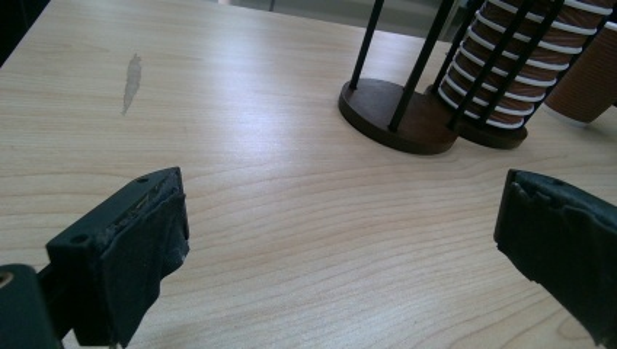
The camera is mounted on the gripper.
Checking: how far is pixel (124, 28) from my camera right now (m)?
~0.290 m
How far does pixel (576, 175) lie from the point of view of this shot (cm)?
~29.1 cm
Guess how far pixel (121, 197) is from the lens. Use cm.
~7.0 cm
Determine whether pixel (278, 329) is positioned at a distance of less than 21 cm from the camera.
yes
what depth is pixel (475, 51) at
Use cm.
~26.9 cm
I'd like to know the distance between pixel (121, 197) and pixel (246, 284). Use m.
~0.074 m
